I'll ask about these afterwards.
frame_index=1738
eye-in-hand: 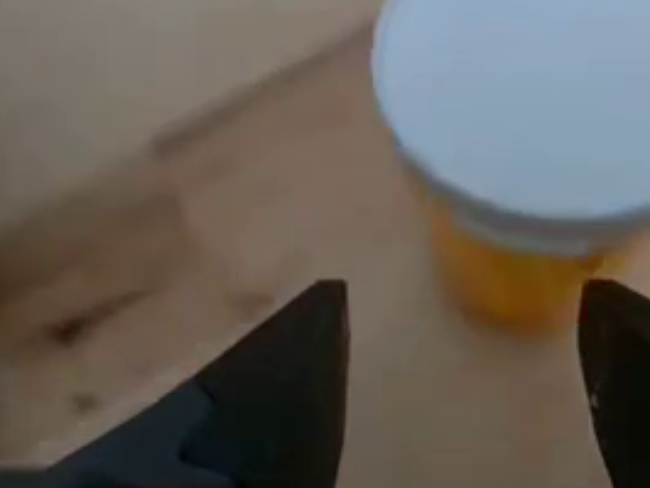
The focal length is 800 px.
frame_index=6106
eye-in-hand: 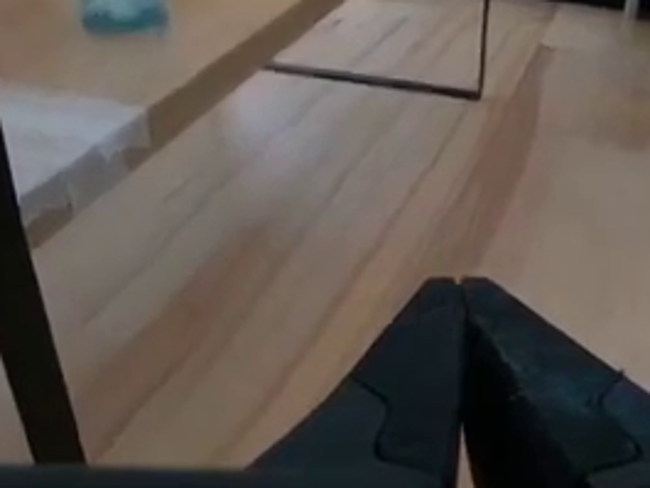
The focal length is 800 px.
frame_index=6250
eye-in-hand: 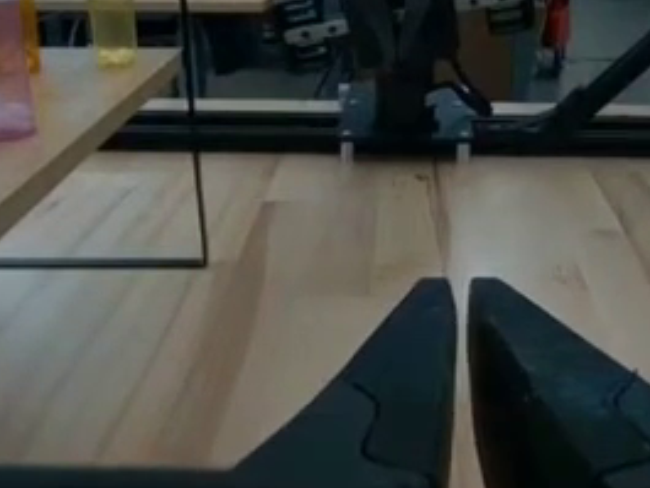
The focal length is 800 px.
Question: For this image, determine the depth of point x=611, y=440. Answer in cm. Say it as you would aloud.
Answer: six centimetres

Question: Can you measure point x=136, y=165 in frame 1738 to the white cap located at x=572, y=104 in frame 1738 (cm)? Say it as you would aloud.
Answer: eleven centimetres

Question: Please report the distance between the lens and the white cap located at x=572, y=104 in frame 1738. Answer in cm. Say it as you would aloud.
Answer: nine centimetres

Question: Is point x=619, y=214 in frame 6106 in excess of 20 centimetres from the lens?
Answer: yes

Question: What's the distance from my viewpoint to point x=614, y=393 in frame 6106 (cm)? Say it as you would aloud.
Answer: seven centimetres

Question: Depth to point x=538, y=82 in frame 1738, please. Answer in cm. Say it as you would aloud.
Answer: nine centimetres

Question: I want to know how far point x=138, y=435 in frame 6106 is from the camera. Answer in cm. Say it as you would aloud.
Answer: twenty-nine centimetres

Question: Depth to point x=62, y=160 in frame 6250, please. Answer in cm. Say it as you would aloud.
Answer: thirty-two centimetres

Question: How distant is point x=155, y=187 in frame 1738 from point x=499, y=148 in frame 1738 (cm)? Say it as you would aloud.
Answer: ten centimetres

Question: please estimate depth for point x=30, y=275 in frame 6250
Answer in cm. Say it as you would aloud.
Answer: fifty-five centimetres

